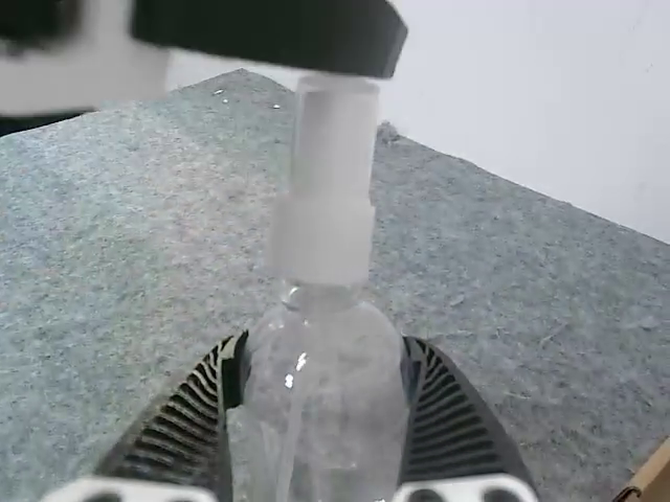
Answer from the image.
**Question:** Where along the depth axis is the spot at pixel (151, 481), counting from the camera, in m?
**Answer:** 0.076 meters.

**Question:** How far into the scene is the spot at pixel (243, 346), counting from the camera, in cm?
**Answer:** 12.1 centimeters.

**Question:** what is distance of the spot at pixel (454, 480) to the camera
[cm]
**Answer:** 7.6 centimeters.

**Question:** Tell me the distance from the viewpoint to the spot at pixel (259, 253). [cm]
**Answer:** 35.2 centimeters.

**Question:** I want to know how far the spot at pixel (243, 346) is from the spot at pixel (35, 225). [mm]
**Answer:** 328 millimeters.

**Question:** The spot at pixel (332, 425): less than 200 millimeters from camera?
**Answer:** Yes.

